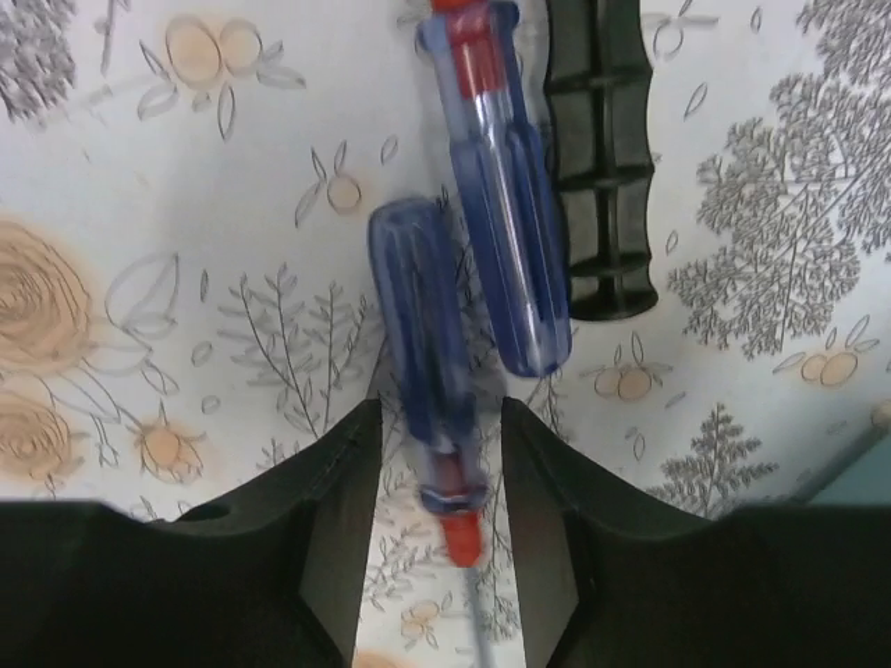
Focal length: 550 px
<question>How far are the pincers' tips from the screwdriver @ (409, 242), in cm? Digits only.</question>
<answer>5.0</answer>
